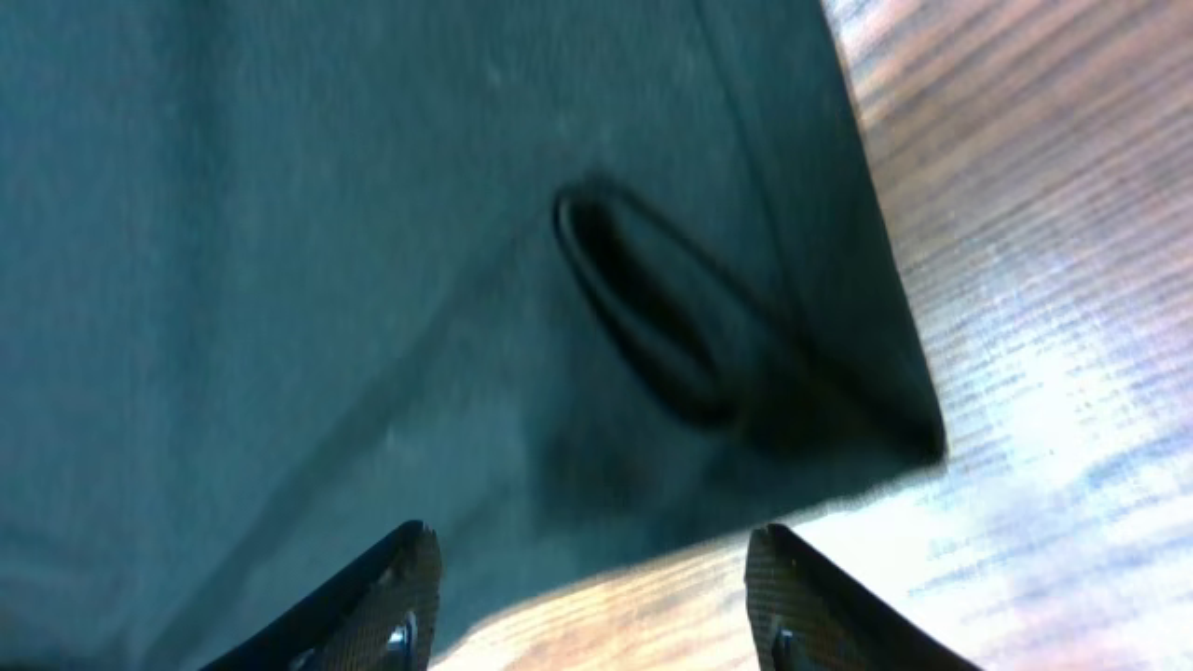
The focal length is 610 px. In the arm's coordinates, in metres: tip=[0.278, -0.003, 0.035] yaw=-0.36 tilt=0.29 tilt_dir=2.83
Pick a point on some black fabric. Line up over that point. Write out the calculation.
Black fabric: pixel (312, 364)
Spot straight below the gripper: (648, 412)
Error right in the image ≈ -0.089 m
Error up in the image ≈ -0.002 m
Image right, in the arm's axes = (cos(yaw), sin(yaw)) = (cos(-0.36), sin(-0.36)) = (0.936, -0.352)
Image up, in the arm's axes = (-sin(yaw), cos(yaw)) = (0.352, 0.936)
Move = error right · image right + error up · image up = -0.089 · (0.936, -0.352) + (-0.002) · (0.352, 0.936) = (-0.084, 0.029) m
Target = tip + move = (0.278, -0.003) + (-0.084, 0.029) = (0.194, 0.026) m
Length of the move = √((-0.084)² + 0.029²) = 0.089 m
Lined up before the move (within 0.02 m)? 0.089 ≥ 0.02, so no
